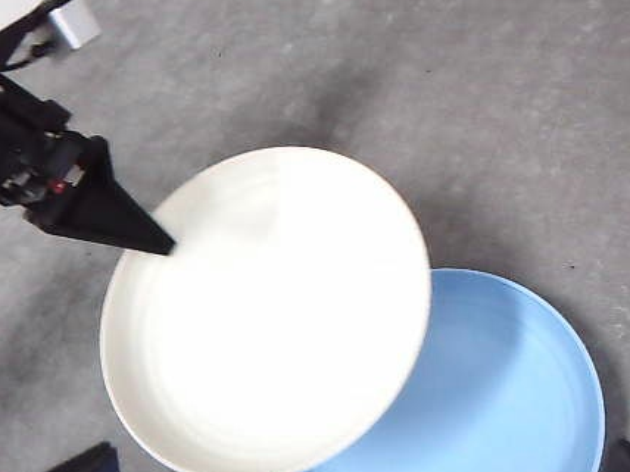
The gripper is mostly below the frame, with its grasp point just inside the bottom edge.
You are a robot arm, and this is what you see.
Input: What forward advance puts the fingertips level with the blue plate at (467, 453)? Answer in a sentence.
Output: Projected onto the approach axis, the distance from the fingertips to the blue plate at (467, 453) comes to 236 millimeters.
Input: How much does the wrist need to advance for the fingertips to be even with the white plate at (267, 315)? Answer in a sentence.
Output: Depth-wise, along the approach, the white plate at (267, 315) lies in front of the fingers by 271 millimeters.
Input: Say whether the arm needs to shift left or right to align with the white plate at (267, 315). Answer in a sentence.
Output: With the gripper as reference, the white plate at (267, 315) sits to the left.
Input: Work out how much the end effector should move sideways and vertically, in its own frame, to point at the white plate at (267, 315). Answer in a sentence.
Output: To center the white plate at (267, 315) on the tool axis, the gripper moves 58 millimeters to the left and 81 millimeters down.
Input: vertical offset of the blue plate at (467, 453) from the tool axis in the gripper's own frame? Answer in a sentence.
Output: The gripper's vertical error to the blue plate at (467, 453), expressed in its own frame, is 157 millimeters down.
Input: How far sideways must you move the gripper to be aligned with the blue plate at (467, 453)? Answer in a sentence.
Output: The off-center distance of the blue plate at (467, 453) from the gripper centerline is 63 millimeters to the right.
